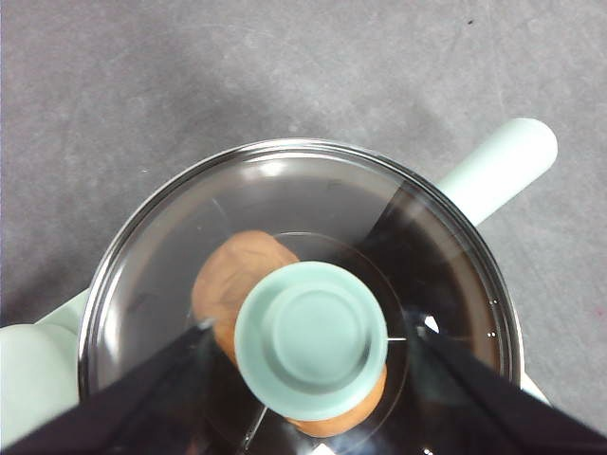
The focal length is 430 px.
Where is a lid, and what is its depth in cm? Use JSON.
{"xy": [299, 302], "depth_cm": 11.9}
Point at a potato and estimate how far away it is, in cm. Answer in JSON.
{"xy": [237, 285], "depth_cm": 16.7}
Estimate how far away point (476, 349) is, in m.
0.171
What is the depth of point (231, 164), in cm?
17.4
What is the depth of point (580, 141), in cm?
35.2
